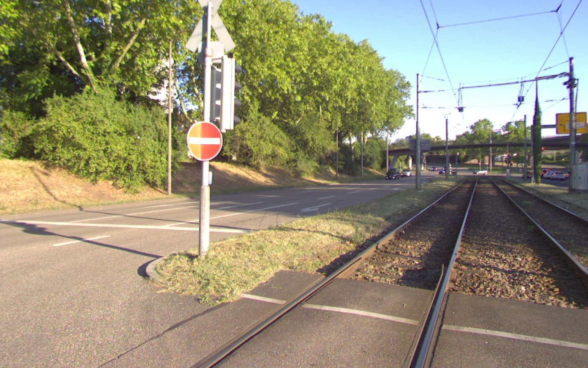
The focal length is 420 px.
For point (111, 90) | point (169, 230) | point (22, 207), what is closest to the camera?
point (169, 230)

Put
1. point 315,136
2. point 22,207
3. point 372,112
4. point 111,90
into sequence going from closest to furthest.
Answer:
point 22,207, point 111,90, point 315,136, point 372,112

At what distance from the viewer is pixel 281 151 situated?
41.9m

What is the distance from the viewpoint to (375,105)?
6537cm

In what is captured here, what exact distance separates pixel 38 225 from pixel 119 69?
16.4m

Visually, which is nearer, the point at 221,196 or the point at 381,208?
the point at 381,208

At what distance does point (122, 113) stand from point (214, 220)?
17.2 metres

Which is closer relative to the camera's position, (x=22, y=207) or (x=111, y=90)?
(x=22, y=207)

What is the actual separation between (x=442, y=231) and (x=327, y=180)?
4262 centimetres

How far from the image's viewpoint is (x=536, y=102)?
40.4 meters

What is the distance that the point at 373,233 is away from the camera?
10835 millimetres

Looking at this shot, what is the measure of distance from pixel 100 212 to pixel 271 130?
26252 millimetres

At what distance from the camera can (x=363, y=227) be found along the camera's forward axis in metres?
11.1

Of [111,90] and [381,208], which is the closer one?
[381,208]

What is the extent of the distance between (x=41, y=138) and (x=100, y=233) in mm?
17657

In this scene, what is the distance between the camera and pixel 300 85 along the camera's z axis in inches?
1926

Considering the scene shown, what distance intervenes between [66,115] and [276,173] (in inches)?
1061

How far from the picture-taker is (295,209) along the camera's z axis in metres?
17.4

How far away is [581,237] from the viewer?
10970mm

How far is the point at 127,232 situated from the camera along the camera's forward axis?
10.8 meters

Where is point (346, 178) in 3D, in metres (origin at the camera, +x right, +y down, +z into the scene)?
(7.40, -0.81, 60.60)

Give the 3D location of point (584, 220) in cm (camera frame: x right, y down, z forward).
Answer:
(911, 111, 1378)

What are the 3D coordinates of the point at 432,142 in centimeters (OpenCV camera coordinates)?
(965, -286, 2986)
